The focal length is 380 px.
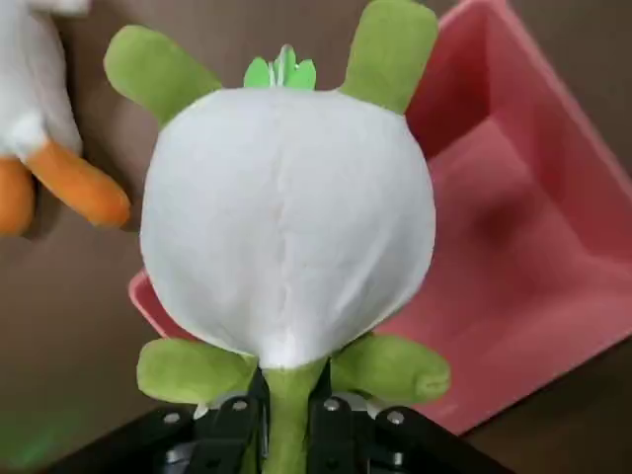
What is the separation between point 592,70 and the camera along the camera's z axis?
315mm

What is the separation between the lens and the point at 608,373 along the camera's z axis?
1.179 feet

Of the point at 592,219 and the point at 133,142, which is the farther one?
the point at 133,142

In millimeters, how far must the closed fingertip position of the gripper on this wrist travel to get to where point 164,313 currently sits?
184

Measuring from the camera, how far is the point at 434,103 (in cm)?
32.5

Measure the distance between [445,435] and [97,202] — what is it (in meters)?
0.350

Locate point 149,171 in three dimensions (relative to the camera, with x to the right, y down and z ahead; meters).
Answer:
(-0.059, -0.024, 0.135)

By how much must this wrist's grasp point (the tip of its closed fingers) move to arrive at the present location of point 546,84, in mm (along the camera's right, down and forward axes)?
(153, -152, 83)

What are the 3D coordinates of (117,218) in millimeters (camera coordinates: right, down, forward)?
(-188, -19, 357)

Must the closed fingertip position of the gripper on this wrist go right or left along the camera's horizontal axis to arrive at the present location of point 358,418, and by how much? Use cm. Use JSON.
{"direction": "right", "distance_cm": 2.0}

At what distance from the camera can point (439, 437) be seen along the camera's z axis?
0.308 ft

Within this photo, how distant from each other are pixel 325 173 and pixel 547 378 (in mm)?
242

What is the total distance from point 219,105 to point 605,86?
34.1cm

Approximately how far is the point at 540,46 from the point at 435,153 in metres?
0.119

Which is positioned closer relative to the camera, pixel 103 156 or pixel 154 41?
pixel 154 41

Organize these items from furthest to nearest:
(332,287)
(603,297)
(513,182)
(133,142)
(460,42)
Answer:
(133,142) → (513,182) → (603,297) → (460,42) → (332,287)

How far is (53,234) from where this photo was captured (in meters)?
0.393

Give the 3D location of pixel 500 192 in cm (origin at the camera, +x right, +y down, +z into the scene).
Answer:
(16.3, -4.2, 33.9)

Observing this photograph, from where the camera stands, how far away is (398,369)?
134 millimetres

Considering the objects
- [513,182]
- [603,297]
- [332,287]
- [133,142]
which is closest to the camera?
[332,287]

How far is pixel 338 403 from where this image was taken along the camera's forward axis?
0.356 ft

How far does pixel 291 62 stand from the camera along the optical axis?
162 mm

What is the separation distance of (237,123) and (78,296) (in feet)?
1.222

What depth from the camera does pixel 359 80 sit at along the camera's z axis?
13.5 centimetres

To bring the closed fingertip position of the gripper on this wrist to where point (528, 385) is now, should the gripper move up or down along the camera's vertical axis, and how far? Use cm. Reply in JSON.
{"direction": "down", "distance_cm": 4.9}

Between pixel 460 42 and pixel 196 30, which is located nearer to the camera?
pixel 460 42

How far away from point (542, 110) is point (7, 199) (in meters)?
0.459
